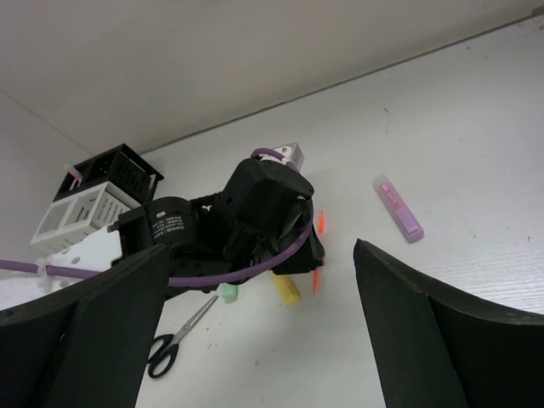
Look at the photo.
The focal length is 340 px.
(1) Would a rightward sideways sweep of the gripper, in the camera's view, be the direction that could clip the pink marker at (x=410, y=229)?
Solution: yes
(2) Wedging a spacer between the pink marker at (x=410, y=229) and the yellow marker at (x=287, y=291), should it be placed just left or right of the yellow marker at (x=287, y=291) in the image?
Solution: right
